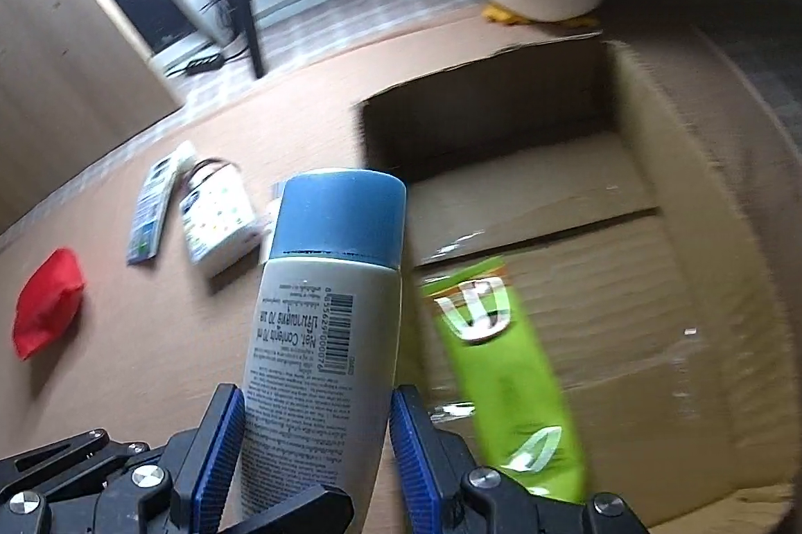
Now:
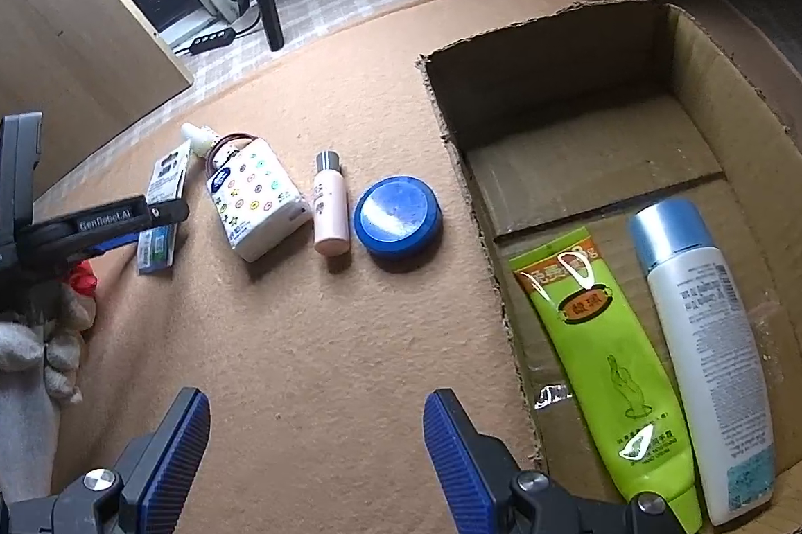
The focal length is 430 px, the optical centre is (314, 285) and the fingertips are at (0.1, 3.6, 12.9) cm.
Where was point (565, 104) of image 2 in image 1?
[504, 140]
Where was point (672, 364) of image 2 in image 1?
[575, 392]
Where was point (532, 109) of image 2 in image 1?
[471, 145]
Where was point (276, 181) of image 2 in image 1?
[236, 207]
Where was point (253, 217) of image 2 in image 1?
[212, 239]
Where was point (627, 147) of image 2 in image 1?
[560, 182]
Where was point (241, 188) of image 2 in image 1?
[207, 211]
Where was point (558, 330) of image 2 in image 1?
[456, 352]
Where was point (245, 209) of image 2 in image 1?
[207, 231]
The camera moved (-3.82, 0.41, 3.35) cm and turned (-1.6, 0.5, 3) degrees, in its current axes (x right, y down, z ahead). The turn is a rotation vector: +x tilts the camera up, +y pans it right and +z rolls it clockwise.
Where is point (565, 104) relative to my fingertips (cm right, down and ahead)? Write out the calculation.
Match in image 1: (504, 140)
Lens distortion: too large to triangulate
Estimated depth ≈ 21.5 cm
Right of the camera ≈ 15.5 cm
Down from the camera ≈ -11.2 cm
Offset = (right, down, depth) − fingertips = (15.5, -11.2, 21.5) − (0.1, 3.6, 12.9) = (15.4, -14.8, 8.6) cm
Would closing now pinch that exact spot? no
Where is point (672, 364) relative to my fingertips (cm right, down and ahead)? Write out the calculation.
Match in image 1: (575, 392)
Lens distortion: too large to triangulate
Estimated depth ≈ 14.3 cm
Right of the camera ≈ 16.4 cm
Down from the camera ≈ 3.7 cm
Offset = (right, down, depth) − fingertips = (16.4, 3.7, 14.3) − (0.1, 3.6, 12.9) = (16.3, 0.1, 1.4) cm
Would closing now pinch that exact spot? no
